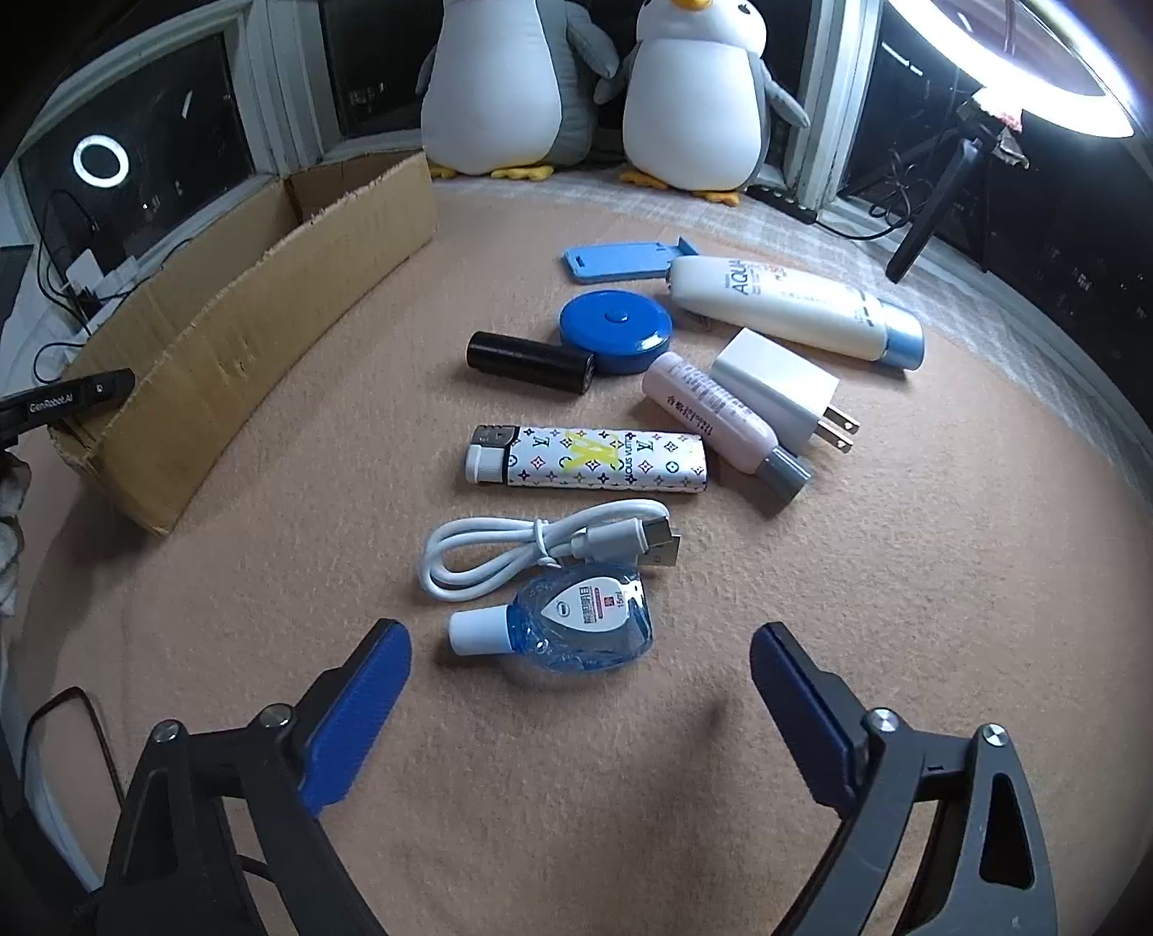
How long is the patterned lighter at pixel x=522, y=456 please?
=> 8.0 cm
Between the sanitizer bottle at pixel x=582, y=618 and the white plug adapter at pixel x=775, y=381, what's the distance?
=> 11.1 cm
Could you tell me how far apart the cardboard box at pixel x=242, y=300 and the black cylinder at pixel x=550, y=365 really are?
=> 13.8 cm
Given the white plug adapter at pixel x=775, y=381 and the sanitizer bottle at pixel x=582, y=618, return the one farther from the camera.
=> The white plug adapter
